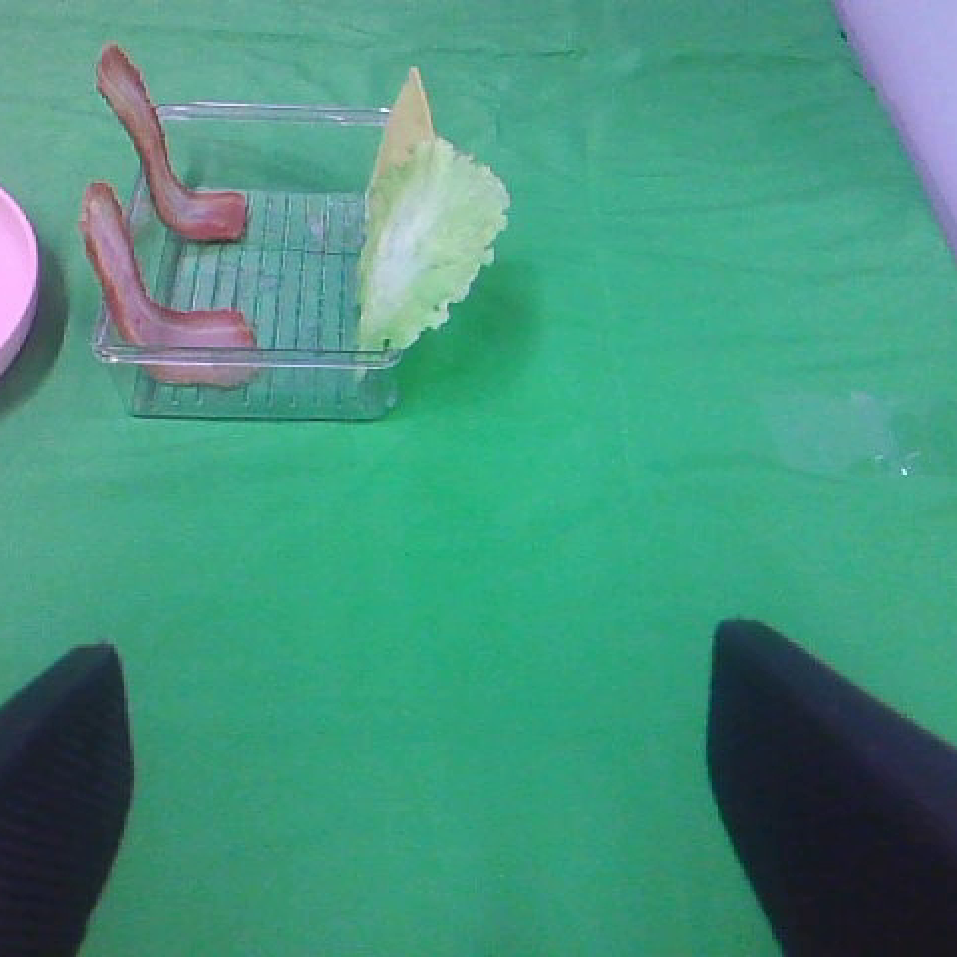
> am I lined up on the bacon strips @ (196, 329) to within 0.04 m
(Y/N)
N
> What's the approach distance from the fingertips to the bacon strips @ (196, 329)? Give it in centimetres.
About 36.3 cm
